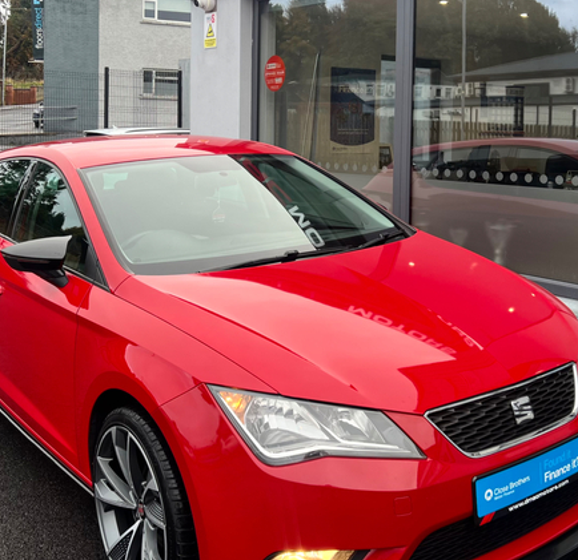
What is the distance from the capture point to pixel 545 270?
596cm

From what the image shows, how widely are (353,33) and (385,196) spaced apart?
5.17 feet

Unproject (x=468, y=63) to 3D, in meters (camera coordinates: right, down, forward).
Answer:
(1.43, -1.73, 6.62)

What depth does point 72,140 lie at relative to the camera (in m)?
4.38

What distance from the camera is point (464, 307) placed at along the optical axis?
9.49ft

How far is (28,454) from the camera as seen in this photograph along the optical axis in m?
4.23

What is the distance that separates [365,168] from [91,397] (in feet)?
16.7

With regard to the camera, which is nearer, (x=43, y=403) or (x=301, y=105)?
(x=43, y=403)

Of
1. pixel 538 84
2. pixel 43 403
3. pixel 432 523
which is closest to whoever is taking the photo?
pixel 432 523

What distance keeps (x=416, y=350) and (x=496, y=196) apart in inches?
162

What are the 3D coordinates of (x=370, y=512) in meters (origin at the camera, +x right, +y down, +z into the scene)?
(0.22, 0.63, 2.23)

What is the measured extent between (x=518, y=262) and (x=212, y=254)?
353 cm

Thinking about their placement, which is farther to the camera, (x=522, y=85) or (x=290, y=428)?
(x=522, y=85)

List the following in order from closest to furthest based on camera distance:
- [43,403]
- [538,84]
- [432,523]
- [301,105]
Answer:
[432,523] < [43,403] < [538,84] < [301,105]

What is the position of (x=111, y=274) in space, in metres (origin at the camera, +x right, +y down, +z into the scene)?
(-0.67, -0.02, 3.09)

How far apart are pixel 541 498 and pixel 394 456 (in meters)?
0.57

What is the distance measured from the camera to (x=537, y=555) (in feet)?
8.19

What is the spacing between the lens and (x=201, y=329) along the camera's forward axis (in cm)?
263

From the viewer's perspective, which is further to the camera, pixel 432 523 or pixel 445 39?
pixel 445 39

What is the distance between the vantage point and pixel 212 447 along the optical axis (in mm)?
2366

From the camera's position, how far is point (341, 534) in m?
2.24

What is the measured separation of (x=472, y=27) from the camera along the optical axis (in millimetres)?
6603

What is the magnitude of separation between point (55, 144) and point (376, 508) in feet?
9.03
